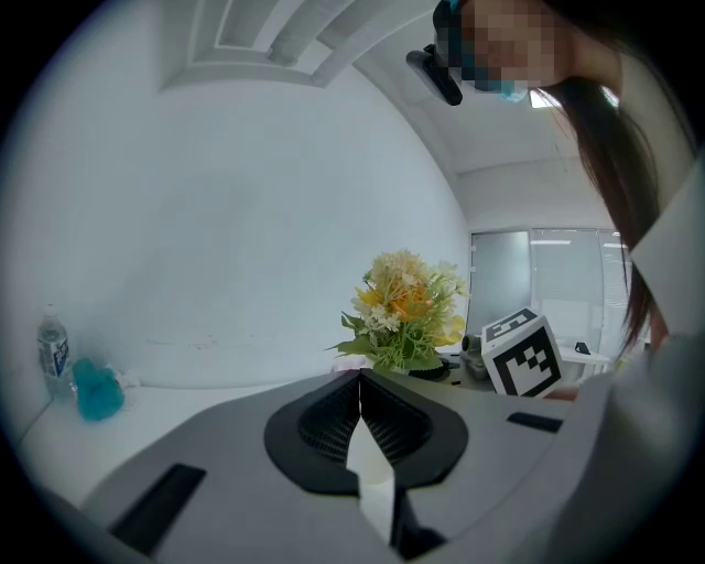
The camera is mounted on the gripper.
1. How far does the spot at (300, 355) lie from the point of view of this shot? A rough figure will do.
51 cm.
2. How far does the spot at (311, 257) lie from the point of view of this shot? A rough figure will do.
53 cm.
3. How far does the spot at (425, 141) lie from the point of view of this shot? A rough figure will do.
147 cm.
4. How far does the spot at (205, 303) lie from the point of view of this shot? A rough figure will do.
33 cm.
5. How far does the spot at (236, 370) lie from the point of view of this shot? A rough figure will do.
38 cm.
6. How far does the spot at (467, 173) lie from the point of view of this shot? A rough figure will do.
205 cm.
